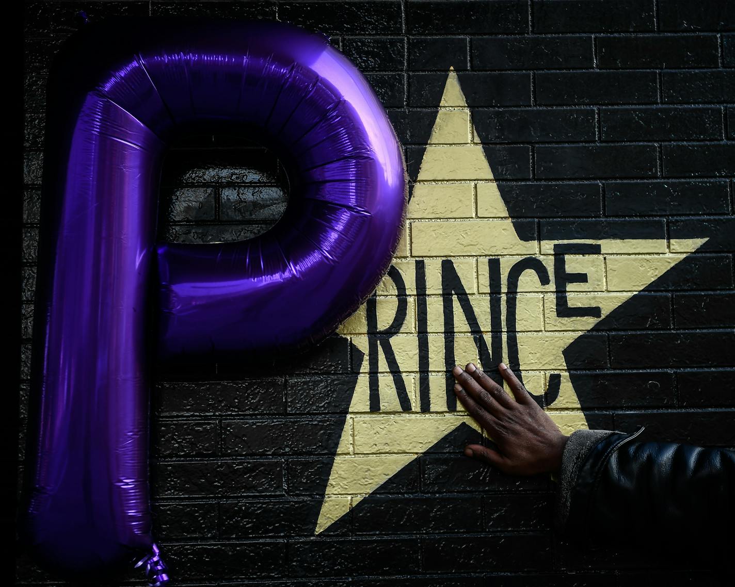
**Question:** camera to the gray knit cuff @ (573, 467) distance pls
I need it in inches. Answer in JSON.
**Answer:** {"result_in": 36.2}

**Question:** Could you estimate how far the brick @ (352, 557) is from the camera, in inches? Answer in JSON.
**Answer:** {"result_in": 41.3}

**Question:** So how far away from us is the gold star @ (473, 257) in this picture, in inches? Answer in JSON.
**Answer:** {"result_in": 42.8}

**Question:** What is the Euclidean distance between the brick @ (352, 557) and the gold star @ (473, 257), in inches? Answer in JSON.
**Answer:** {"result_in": 19.1}

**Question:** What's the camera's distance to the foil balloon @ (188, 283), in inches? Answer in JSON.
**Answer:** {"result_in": 37.3}

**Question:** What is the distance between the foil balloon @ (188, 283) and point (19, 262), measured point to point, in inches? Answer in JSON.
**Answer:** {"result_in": 12.4}

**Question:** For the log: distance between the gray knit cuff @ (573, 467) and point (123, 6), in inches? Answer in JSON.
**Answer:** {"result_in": 37.1}

